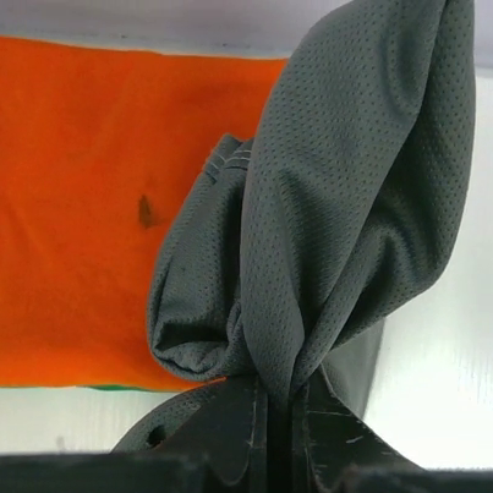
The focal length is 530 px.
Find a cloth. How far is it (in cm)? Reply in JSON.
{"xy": [75, 131], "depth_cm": 32.9}
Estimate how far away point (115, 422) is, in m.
0.370
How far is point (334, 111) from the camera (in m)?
0.103
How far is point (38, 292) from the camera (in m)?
0.320
